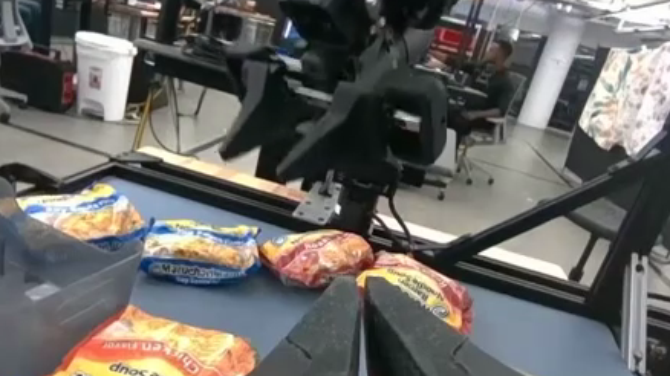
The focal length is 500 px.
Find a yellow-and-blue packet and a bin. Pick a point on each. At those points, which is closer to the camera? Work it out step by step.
Yellow-and-blue packet: at (198, 252), depth ≈ 51.7 cm
Bin: at (106, 52), depth ≈ 365.4 cm
Depths: 51.7 < 365.4
Answer: yellow-and-blue packet
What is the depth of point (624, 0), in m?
4.10
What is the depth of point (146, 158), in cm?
78.1
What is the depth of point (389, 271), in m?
0.56
